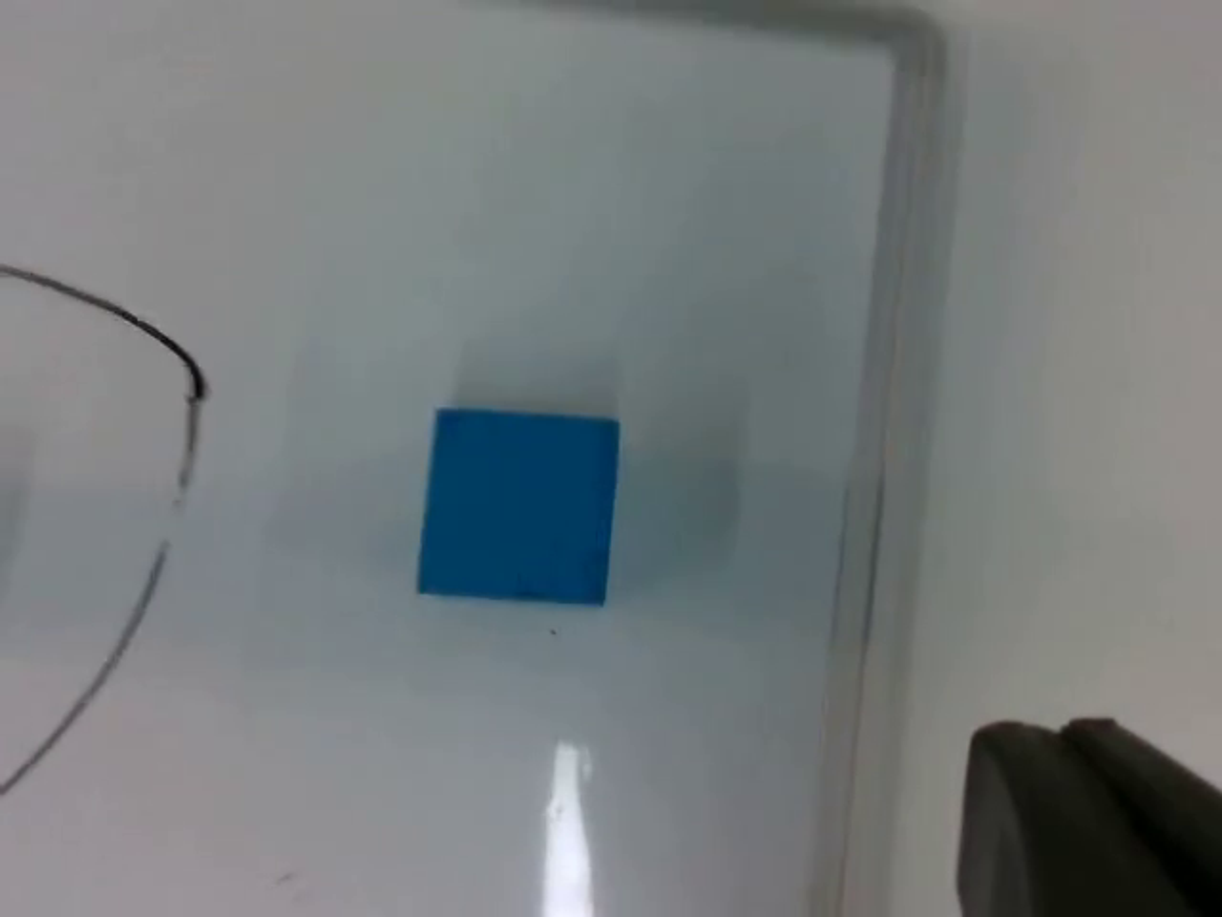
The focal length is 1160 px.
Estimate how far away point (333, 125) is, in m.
0.377
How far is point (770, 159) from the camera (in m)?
0.376
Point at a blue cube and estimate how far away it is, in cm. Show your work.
Pixel: (520, 507)
Endpoints: (511, 598), (525, 413)
Size in pixels = sqrt((525 - 511)**2 + (598 - 413)**2) = 186 px
Real size ~ 4.8 cm
Distance from the camera = focal length * real size / size in pixels = 1160 * 4.8 / 186 = 29.9 cm
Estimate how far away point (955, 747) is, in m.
0.344
